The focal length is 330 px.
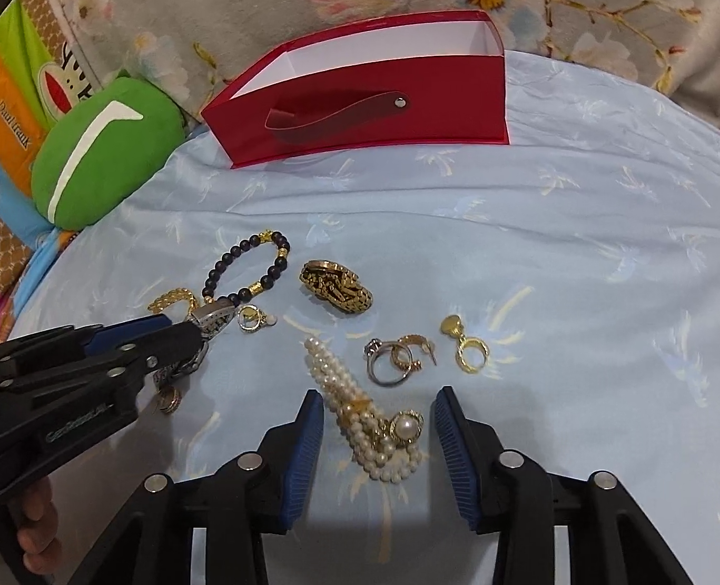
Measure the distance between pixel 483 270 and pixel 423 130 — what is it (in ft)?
0.618

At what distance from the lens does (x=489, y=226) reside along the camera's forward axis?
0.182 meters

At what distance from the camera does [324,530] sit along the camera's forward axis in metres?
0.096

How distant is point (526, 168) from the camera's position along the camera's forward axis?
22.9 centimetres

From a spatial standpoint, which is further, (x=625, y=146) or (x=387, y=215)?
(x=625, y=146)

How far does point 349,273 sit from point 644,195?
0.249 metres

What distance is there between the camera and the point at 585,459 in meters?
0.089

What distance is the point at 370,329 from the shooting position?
15.5 centimetres

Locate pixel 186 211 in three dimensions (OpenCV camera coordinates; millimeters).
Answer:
(-172, -82, 285)

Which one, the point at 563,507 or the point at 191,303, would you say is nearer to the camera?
the point at 563,507

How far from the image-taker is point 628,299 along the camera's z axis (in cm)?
12.8

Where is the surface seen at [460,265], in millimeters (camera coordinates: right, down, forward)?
(53, -15, 168)

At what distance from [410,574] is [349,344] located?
0.340ft

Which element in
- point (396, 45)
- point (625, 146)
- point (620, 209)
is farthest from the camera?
point (396, 45)

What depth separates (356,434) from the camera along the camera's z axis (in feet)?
0.385

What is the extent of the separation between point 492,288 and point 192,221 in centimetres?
26.0

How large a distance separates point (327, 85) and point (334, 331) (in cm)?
23.6

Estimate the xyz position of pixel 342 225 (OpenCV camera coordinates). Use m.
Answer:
(-0.012, -0.044, 0.212)

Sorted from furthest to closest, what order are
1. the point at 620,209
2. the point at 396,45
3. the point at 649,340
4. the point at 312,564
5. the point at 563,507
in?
the point at 396,45 > the point at 620,209 > the point at 649,340 > the point at 312,564 > the point at 563,507

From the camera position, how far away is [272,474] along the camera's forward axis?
0.075 metres

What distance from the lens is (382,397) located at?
5.12 inches

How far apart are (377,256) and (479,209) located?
0.253ft

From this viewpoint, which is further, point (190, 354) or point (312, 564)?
point (190, 354)
